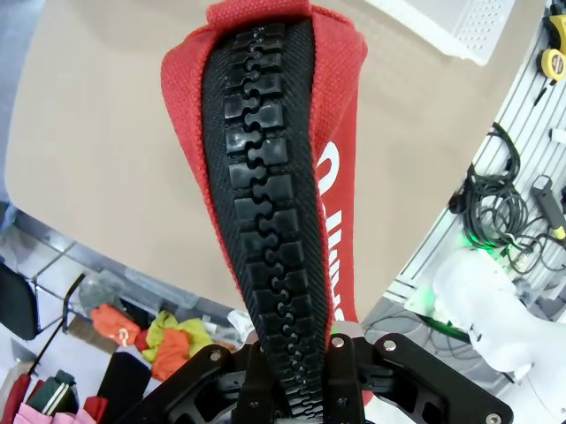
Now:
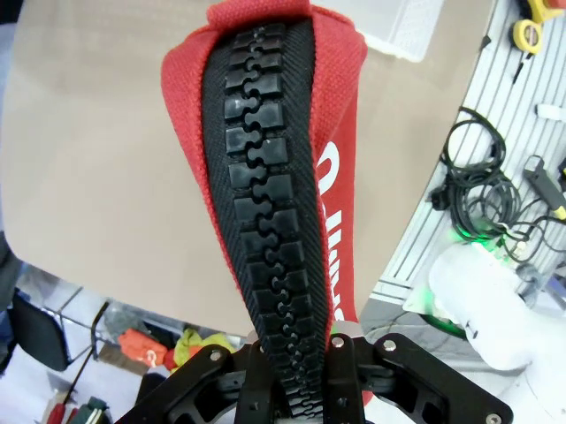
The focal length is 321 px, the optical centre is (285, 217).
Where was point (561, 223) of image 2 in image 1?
[557, 243]
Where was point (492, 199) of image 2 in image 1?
[501, 209]
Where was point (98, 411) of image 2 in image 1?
[65, 385]
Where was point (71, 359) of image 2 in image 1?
[40, 329]
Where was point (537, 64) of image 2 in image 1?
[557, 91]
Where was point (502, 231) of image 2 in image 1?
[508, 241]
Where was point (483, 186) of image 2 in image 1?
[495, 197]
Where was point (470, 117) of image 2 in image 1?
[493, 130]
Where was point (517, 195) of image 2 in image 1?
[525, 208]
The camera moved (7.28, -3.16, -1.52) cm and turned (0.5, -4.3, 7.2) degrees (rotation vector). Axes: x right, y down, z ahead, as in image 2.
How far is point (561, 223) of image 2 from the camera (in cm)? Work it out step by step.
Match in image 1: (557, 243)
Lens distortion: too large to triangulate
Depth by eye ≈ 53.9 cm
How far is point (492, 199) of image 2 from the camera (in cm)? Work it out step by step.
Match in image 1: (501, 209)
Lens distortion: too large to triangulate
Depth by eye ≈ 51.5 cm
